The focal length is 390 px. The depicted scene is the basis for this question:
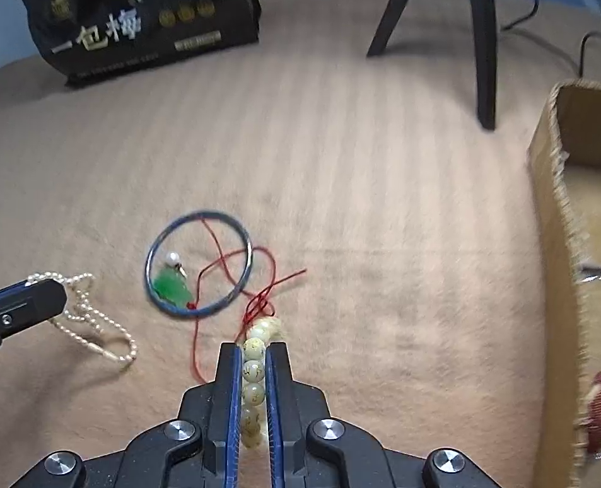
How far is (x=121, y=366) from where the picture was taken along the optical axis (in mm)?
202

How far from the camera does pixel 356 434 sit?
7.8 centimetres

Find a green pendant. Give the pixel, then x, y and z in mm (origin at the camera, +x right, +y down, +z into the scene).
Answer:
(175, 288), at (-74, 26, 221)

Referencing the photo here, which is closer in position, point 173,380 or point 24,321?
point 24,321

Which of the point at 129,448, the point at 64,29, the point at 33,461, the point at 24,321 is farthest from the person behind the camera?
the point at 64,29

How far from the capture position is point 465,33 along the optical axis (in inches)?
12.02

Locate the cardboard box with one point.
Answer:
(557, 212)

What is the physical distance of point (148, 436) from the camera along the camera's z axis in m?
0.072

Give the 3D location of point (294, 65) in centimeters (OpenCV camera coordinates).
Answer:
(-0.2, -15.3, 31.0)

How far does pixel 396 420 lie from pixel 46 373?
0.217 metres

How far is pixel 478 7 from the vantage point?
0.203m

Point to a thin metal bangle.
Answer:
(197, 264)

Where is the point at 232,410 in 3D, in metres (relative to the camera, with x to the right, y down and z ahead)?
(-0.015, 0.039, 0.085)

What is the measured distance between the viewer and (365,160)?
0.246 meters

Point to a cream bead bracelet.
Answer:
(253, 383)

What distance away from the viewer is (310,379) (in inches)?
7.26

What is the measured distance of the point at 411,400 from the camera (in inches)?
6.72

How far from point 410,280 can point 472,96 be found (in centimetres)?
16.4

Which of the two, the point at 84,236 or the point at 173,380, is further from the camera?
the point at 84,236

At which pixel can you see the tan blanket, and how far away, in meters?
(386,226), 0.220 meters

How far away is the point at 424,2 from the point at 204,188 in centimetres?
30.4

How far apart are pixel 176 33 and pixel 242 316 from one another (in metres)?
0.281

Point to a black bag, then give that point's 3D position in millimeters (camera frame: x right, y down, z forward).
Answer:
[140, 4], at (-145, -232, 297)
